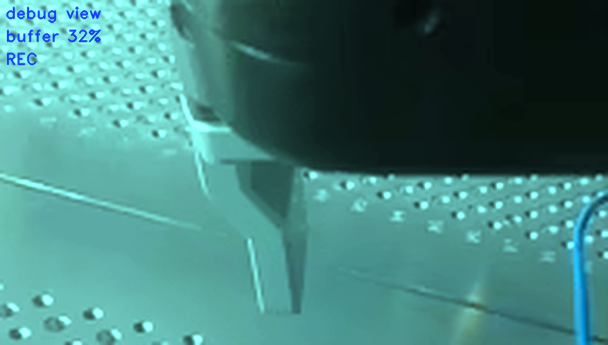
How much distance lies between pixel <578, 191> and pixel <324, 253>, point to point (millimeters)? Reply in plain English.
Straight line: 175 millimeters.
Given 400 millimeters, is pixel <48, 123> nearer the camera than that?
nope
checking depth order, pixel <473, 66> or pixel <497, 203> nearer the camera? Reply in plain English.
Closer: pixel <473, 66>
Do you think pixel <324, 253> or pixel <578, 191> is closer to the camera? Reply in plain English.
It looks like pixel <324, 253> is nearer.
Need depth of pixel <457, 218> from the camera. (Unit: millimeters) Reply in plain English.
I'd say 482 millimeters.
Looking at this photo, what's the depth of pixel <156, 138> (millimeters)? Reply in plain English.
493 millimeters from the camera.
